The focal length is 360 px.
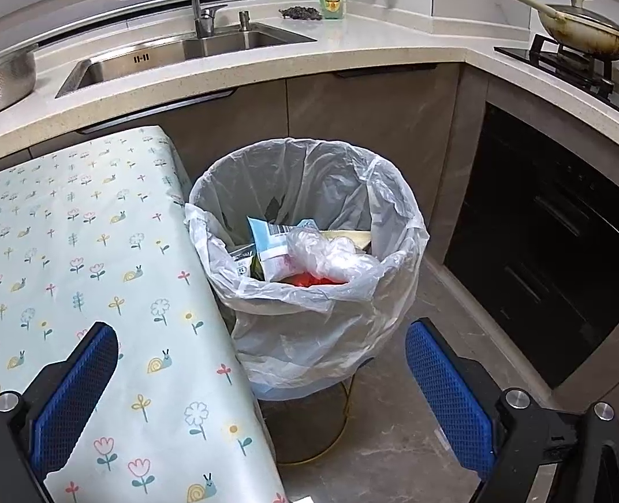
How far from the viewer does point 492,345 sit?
1042 millimetres

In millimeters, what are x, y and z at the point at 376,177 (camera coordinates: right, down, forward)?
(83, -89, 426)

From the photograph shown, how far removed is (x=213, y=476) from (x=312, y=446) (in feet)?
2.54

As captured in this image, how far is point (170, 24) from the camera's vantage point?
0.89 metres

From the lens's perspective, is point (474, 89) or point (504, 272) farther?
point (504, 272)

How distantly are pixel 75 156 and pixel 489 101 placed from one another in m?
0.92

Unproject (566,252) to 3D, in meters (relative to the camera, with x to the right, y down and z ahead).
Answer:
(0.635, 0.015, 0.714)

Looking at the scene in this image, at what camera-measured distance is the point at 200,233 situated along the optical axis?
32.1 centimetres

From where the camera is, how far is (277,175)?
1.573 ft

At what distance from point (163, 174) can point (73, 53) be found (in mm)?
811

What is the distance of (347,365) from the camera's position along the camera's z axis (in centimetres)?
35.9

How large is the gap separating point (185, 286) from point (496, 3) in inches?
49.60

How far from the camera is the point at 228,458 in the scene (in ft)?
0.61

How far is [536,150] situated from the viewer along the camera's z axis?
0.70 meters

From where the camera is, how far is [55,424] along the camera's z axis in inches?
2.49

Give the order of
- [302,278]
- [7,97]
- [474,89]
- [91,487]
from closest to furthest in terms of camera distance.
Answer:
[91,487] < [302,278] < [7,97] < [474,89]

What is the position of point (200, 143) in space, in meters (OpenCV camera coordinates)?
(-0.204, -0.204, 0.633)

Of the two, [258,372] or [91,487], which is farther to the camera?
[258,372]

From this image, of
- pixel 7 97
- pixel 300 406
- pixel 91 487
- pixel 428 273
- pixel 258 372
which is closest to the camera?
pixel 91 487

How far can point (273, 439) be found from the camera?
2.807 ft

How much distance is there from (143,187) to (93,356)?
1.139ft

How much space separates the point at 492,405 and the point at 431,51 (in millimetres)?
850

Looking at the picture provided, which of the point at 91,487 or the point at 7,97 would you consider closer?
the point at 91,487
